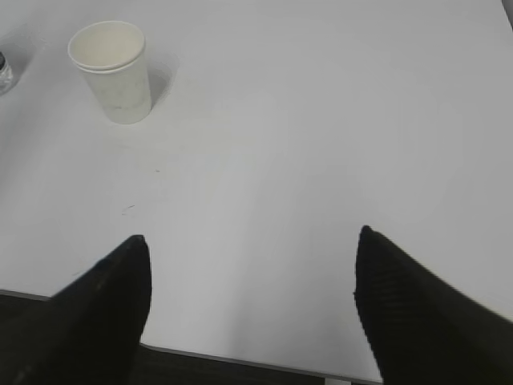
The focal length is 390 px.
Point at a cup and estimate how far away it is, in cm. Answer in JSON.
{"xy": [113, 71], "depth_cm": 37.4}
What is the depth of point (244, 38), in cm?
53.2
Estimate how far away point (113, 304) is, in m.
0.091
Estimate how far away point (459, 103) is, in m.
0.474
